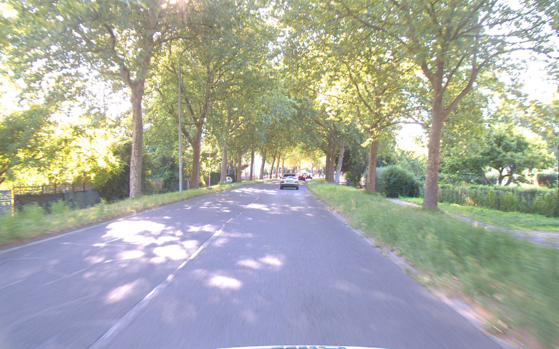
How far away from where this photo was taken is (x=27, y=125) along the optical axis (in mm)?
26831

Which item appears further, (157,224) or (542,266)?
(157,224)

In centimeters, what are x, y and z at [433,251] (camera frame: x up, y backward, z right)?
(-122, -752, 239)

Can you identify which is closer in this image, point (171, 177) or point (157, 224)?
point (157, 224)

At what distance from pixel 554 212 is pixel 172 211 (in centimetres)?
2262

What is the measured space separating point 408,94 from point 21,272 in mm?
24694

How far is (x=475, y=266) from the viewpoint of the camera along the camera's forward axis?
698cm

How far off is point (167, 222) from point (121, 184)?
26.0 m

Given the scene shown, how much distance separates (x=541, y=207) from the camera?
29.3 meters

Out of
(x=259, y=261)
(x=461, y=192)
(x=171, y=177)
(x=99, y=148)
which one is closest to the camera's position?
(x=259, y=261)

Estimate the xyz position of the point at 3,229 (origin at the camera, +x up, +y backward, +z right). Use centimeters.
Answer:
(-119, -1015, -605)

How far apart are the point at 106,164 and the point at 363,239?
26.1 metres

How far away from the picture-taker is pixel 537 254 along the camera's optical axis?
21.0 ft

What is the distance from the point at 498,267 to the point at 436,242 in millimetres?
950

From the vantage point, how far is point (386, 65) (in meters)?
23.3

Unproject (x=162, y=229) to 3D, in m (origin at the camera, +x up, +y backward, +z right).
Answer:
(-1.46, -12.41, -3.21)

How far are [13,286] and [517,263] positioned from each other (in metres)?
6.50

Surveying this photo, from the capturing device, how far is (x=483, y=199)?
118 ft

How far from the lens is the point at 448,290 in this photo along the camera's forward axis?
20.1 ft

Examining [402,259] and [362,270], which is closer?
[362,270]

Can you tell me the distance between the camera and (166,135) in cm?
4110

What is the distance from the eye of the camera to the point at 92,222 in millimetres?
13498

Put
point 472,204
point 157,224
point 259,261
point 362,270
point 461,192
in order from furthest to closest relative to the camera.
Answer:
point 461,192
point 472,204
point 157,224
point 259,261
point 362,270
